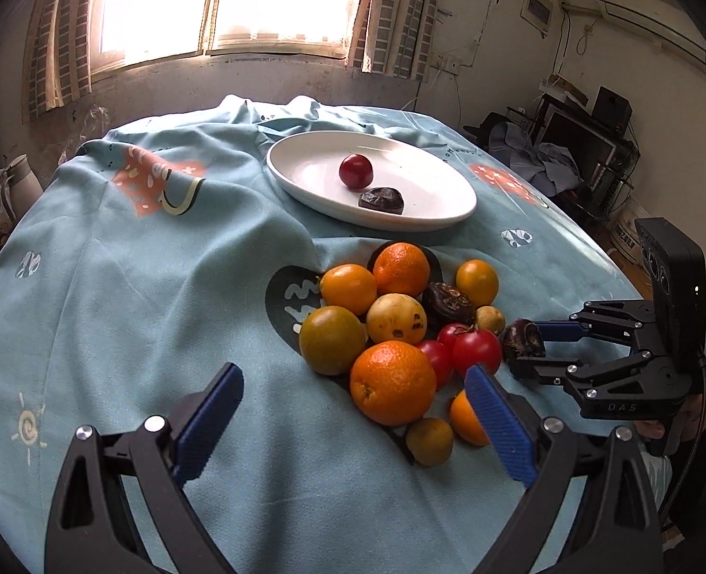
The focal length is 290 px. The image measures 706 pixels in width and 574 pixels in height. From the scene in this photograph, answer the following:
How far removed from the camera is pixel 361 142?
0.405m

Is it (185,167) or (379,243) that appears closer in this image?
(379,243)

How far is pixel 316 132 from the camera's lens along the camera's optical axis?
37.5 centimetres

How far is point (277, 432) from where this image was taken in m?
0.131

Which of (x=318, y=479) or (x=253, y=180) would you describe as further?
(x=253, y=180)

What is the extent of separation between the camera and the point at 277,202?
25.1 cm

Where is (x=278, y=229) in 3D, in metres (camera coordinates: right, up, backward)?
(-0.054, 0.042, -0.203)

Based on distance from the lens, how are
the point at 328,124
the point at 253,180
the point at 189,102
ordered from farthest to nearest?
1. the point at 189,102
2. the point at 328,124
3. the point at 253,180

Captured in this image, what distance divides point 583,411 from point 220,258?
25.9cm

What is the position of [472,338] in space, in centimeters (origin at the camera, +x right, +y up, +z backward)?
(6.9, -3.0, -15.4)

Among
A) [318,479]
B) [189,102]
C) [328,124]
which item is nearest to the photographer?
[318,479]

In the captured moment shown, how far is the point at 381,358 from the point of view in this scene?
136mm

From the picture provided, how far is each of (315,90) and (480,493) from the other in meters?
1.236

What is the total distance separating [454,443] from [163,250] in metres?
0.258

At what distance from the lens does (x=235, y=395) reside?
100mm

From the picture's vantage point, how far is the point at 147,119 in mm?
450

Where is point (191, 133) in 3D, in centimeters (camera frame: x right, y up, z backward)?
(-22.1, 20.9, -30.5)

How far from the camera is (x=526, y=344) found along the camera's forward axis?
0.183m

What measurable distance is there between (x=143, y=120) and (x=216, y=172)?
44.5 cm

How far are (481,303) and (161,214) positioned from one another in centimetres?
30.7

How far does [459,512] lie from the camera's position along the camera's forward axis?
0.372 ft

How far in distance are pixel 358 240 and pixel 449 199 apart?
186mm

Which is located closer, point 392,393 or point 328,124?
point 392,393
